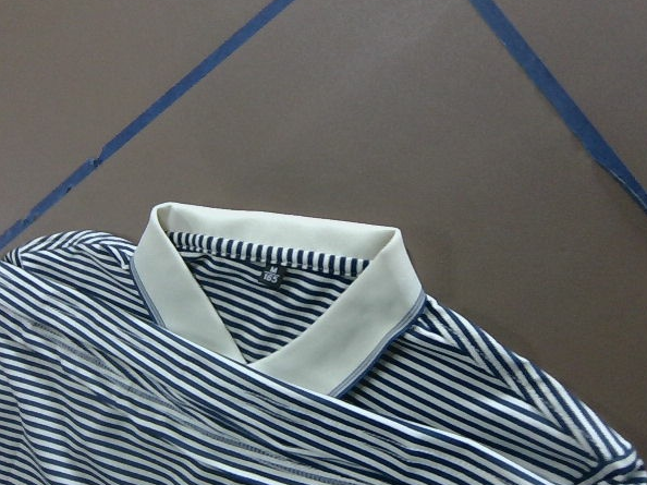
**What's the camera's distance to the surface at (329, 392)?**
238 mm.

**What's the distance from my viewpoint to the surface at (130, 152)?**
353 mm.

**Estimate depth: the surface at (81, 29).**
378 mm.

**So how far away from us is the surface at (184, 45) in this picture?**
345 mm.

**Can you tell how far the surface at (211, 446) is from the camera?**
233 mm.

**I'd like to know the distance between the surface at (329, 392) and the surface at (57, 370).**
144 mm.

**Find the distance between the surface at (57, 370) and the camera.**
265 mm.

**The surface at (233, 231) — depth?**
262 mm.

